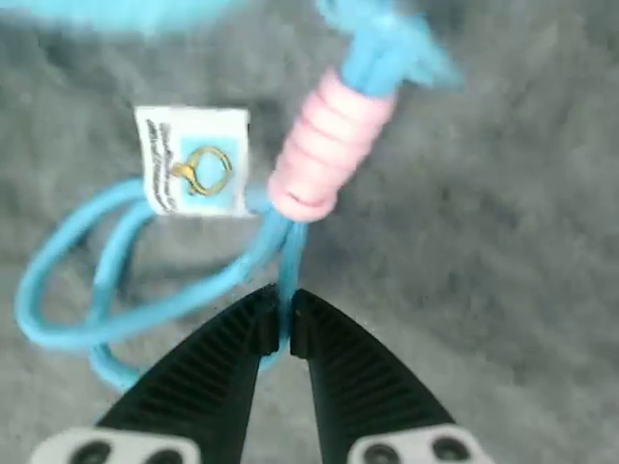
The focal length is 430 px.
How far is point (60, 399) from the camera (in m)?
0.147
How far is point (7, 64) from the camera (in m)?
0.110
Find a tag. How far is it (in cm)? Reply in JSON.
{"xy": [194, 147], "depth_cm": 11.4}
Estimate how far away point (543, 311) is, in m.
0.133
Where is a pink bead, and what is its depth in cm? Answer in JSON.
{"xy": [338, 125], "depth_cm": 9.2}
